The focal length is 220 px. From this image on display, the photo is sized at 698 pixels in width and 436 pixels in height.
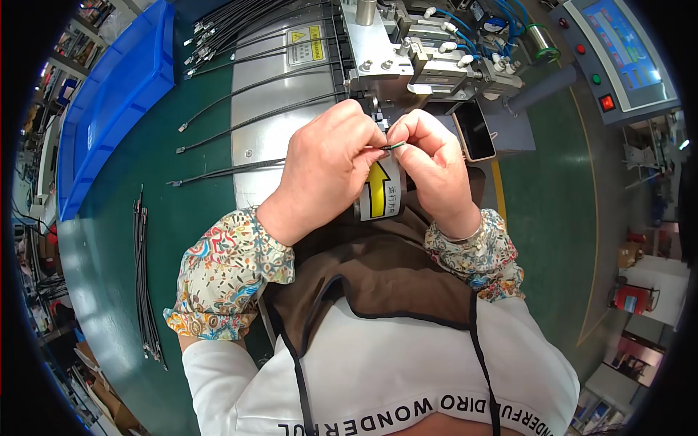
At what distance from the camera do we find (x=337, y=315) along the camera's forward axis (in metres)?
0.203

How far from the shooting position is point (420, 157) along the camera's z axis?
172 mm

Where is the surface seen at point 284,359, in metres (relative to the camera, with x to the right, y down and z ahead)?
(-0.063, 0.131, 0.161)

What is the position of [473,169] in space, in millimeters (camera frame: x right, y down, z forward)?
(340, -122, 571)

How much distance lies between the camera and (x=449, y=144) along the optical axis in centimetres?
17.6

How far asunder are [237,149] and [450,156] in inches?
9.98

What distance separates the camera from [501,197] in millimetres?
1159

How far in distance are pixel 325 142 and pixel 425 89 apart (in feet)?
0.558

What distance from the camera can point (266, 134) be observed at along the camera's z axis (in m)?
0.259

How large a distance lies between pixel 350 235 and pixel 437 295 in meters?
0.312

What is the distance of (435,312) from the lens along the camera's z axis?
18.9cm

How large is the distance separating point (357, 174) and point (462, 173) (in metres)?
0.092

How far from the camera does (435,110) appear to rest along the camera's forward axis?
41.0cm

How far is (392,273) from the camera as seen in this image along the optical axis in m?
0.255

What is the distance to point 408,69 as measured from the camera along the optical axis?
188 mm

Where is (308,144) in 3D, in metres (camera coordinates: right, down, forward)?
(-0.034, -0.049, 0.154)
